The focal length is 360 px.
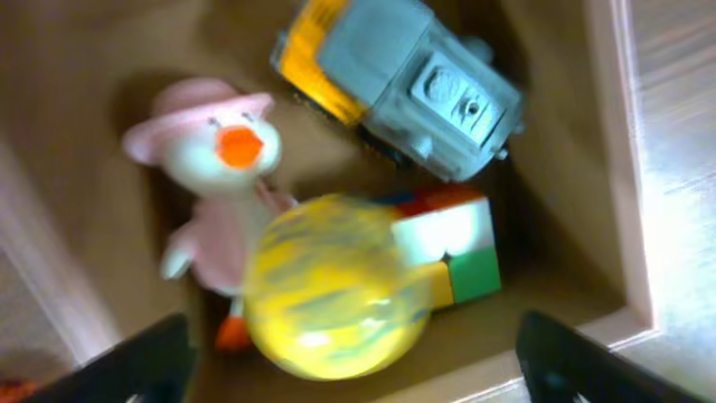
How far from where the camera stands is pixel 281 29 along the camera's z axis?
18.5cm

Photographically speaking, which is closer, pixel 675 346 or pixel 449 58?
pixel 449 58

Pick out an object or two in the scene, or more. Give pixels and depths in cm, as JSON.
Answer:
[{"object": "pink hat", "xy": [192, 99], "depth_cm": 15.2}, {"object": "colour cube", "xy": [461, 252], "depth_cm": 16.9}, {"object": "yellow ball", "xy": [335, 284], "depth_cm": 12.7}]

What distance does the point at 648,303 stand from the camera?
0.129 metres

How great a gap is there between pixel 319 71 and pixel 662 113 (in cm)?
21.5

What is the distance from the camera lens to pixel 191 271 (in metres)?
0.183

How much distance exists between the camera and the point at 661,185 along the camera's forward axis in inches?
9.10

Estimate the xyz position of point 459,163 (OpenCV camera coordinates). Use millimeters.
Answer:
(40, -15, 147)

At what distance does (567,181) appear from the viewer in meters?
0.154

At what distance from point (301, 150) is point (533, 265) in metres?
0.137

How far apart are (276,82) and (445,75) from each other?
98 millimetres

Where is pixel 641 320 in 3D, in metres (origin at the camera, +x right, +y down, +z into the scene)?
(0.102, 0.043, 0.130)

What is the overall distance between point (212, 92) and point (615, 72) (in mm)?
150

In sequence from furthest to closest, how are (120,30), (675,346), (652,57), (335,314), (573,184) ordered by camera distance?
1. (675,346)
2. (652,57)
3. (120,30)
4. (573,184)
5. (335,314)

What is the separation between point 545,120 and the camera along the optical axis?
0.155 meters

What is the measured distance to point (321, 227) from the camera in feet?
0.444

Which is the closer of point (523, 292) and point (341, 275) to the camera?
point (341, 275)

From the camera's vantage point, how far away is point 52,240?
0.113 meters
